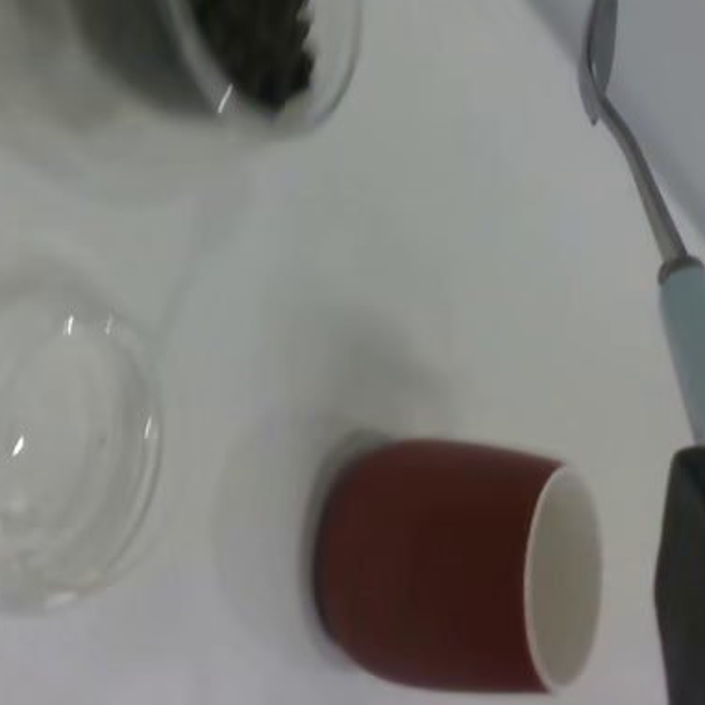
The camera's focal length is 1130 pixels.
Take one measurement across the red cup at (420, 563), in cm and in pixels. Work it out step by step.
True size ~ 11.5 cm
Edges: (316, 554), (600, 580)
Size in pixels = sqrt((600 - 316)**2 + (580 - 554)**2) = 285 px
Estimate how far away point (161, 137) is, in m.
0.357
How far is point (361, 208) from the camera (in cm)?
45.6
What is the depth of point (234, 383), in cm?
38.6
